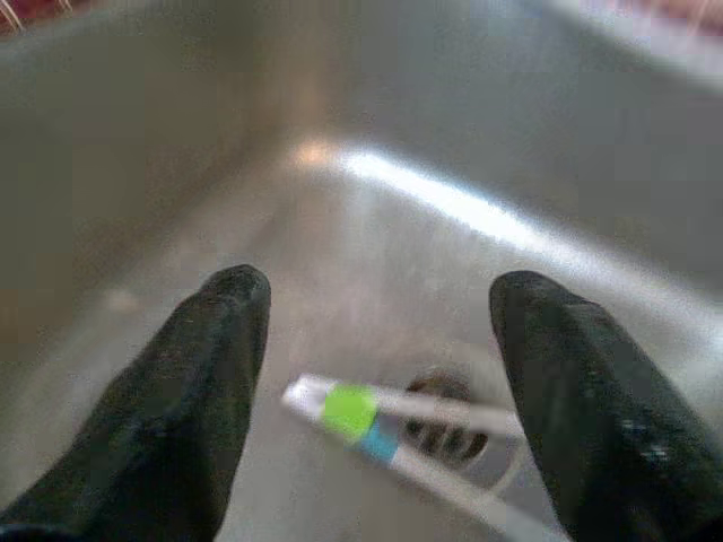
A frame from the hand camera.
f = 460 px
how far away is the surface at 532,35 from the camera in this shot 0.223 m
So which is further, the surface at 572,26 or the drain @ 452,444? The drain @ 452,444
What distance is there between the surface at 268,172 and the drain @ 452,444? 0.203 m
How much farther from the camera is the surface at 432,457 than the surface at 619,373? 0.178 m
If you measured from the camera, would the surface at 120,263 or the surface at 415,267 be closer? The surface at 120,263
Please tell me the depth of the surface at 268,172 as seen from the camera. 0.304 m
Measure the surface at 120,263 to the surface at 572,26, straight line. 0.253 m
